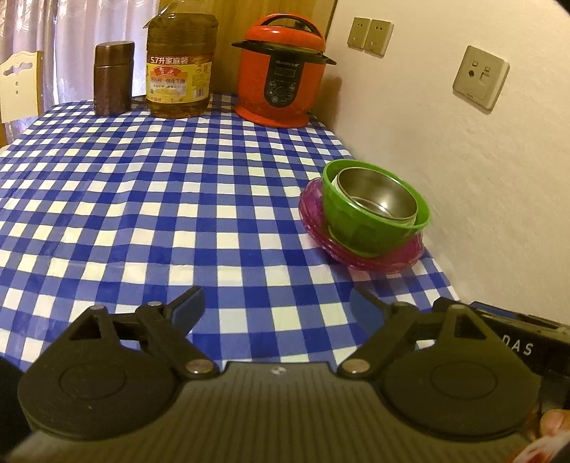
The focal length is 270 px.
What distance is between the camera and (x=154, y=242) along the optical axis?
1.006ft

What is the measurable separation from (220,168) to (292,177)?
13.0 cm

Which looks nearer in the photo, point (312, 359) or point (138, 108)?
point (312, 359)

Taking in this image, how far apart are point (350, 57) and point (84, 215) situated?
2.278 feet

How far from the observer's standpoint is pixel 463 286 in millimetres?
332

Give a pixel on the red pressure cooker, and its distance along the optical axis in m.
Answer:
[283,71], 0.525 m

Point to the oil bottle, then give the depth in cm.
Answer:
(181, 61), 48.2 cm

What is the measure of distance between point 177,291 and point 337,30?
79.8 centimetres

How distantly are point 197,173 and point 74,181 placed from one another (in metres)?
0.227

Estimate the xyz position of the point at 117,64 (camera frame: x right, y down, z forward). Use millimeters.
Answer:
(-401, -402, 489)

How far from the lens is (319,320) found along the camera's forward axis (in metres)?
0.274

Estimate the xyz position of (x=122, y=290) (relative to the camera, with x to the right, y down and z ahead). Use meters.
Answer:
(-0.168, 0.071, 0.248)

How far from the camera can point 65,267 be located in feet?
0.801

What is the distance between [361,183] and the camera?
0.365 m

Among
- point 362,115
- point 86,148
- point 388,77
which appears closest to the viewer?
point 86,148

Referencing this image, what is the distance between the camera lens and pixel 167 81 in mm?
508

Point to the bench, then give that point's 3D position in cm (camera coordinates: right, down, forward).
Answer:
[143,199], at (-20.0, -3.7, 35.9)

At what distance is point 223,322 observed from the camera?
0.824 ft

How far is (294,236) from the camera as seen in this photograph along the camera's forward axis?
366mm

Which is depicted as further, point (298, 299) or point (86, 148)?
point (86, 148)
